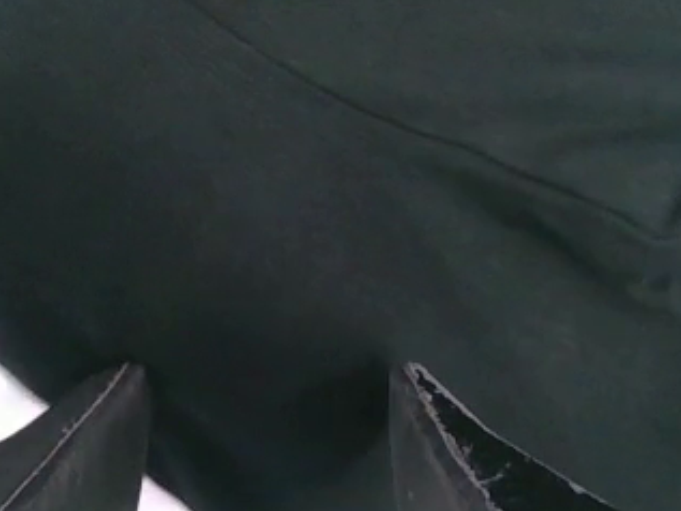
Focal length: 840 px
I want the one farther from the camera, the surface at (127, 426) or the surface at (641, 316). the surface at (641, 316)
What's the depth of the surface at (82, 258) in this frame (millimeters)? approximately 141 millimeters
Is the surface at (334, 67) nearer the camera than the surface at (535, 424), or is it the reverse? the surface at (334, 67)
what is distance of the surface at (293, 396) to the camera
[millimeters] approximately 157 millimeters
Is the surface at (269, 372) more distant from the camera than 90 millimeters? yep
Estimate, in the real 3D scene, the distance from the surface at (293, 396) to the surface at (269, 372). [millimeters] approximately 7 millimeters
